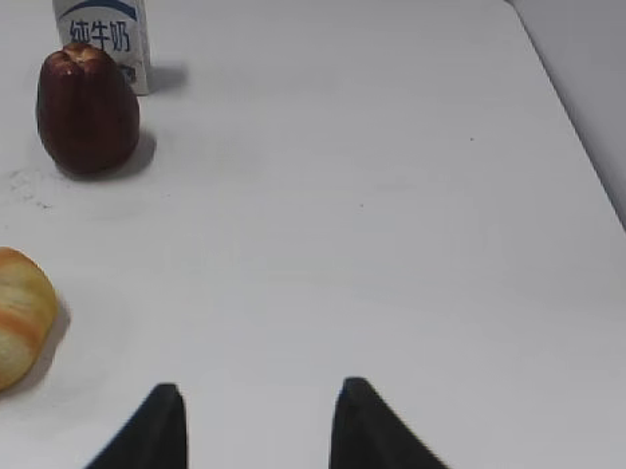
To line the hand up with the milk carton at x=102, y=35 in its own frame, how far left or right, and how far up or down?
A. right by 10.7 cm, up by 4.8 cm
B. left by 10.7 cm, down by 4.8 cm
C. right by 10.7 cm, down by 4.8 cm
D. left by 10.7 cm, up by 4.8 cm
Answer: D.
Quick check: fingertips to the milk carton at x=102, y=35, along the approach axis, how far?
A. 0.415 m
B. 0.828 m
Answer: A.
